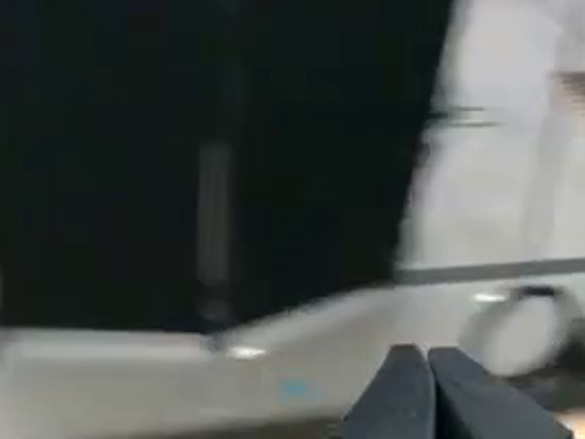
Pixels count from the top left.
Prompt: What is the depth value of point x=25, y=21?
Response: 120 centimetres

Prompt: Along the optical axis, what's the offset from point x=98, y=200 to point x=530, y=331?
Response: 32 centimetres

Prompt: Estimate the distance between the camera and point x=470, y=180.
Response: 244 centimetres

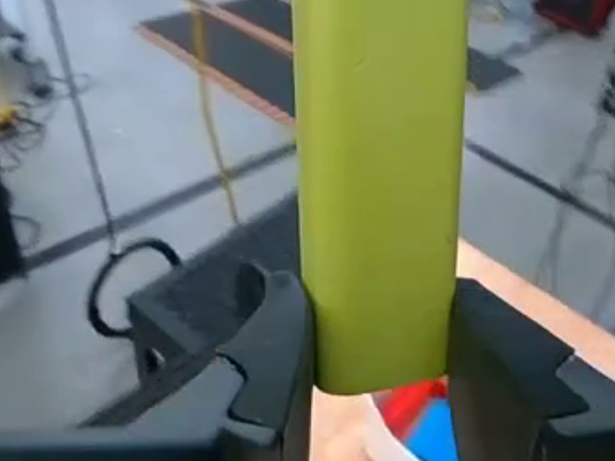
Prompt: What is the depth value of point x=37, y=240?
Response: 191 centimetres

Prompt: Along the optical axis, what's the offset from point x=370, y=240 to point x=28, y=6?
Response: 315 centimetres

Prompt: Estimate the distance between the camera and point x=334, y=317.
Response: 9 centimetres

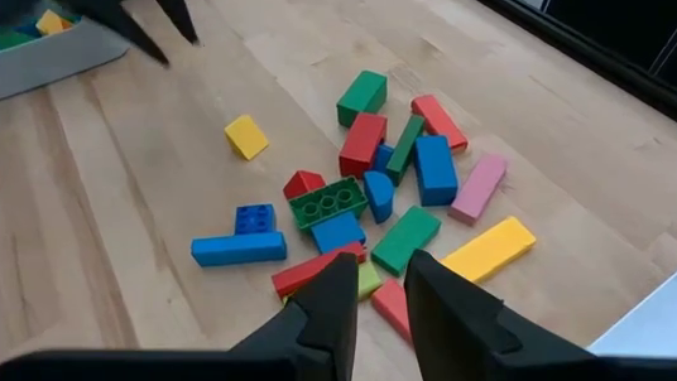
Prompt: What is the depth value of point x=34, y=83?
Response: 51 centimetres

Prompt: Along the optical axis, what's the offset from point x=166, y=290 to point x=18, y=225?
Response: 5 centimetres

Prompt: Estimate the distance between the camera and point x=68, y=380.
Response: 3 centimetres

